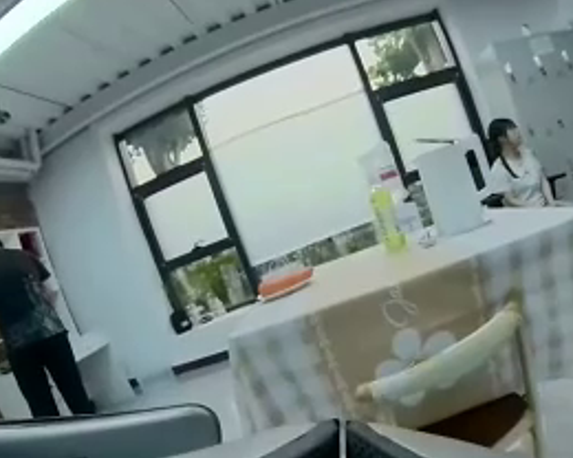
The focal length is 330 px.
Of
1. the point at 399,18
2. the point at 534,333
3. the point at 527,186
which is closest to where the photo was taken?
the point at 534,333

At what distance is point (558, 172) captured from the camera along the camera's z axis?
1.999 metres

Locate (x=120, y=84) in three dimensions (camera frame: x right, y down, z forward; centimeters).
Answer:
(-163.2, -140.2, 307.4)

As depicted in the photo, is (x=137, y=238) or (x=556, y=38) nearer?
(x=556, y=38)

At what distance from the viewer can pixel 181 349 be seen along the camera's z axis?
310.2 cm

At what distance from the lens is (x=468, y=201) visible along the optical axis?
798 millimetres

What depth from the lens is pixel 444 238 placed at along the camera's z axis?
0.784m

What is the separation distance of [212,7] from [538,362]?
10.353ft

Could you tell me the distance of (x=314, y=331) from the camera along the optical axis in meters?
0.586

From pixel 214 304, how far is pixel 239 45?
2.471m

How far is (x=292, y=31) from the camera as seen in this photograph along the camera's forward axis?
288.6 cm

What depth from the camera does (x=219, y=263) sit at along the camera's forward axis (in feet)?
10.886

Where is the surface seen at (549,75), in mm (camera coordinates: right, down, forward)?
(1967, -1263, 1992)

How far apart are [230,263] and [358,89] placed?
2.085m

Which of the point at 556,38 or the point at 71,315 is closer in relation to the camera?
the point at 556,38

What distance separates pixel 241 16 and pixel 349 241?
2282mm

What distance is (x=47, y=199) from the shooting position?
3348mm

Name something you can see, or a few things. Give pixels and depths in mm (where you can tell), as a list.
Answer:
- person (18, 320)
- table (399, 287): 562 mm
- chair (446, 357): 424 mm
